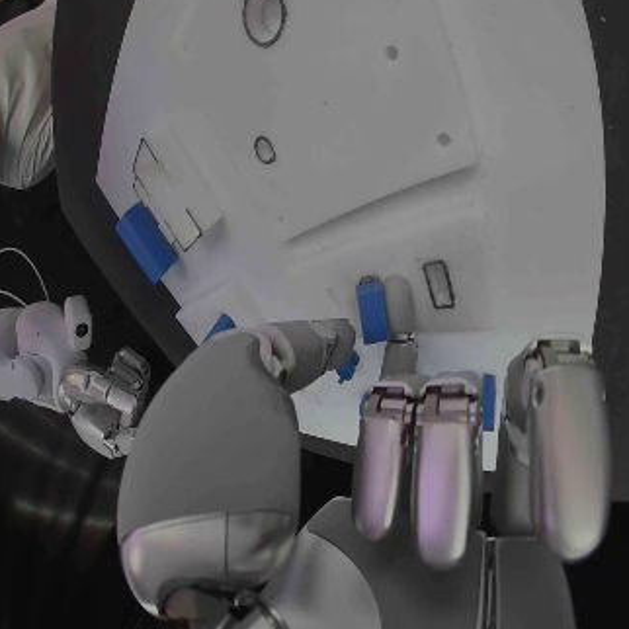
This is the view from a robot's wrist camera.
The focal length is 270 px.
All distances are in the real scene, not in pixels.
Query: How distant is the spot at [133, 272] from the spot at [567, 295]?
Result: That's roughly 49.5cm.
Query: How distant is the spot at [231, 149] from the spot at [227, 241]?
Result: That's roughly 7.2cm.
Query: How distant is the spot at [155, 254] from the spot at [352, 192]?
Result: That's roughly 19.9cm.
Query: I'd like the distance from the camera to the spot at [352, 192].
Result: 11.4cm.
Query: Which is the more faraway one, the spot at [231, 149] or the spot at [155, 254]?
Result: The spot at [155, 254] is further.
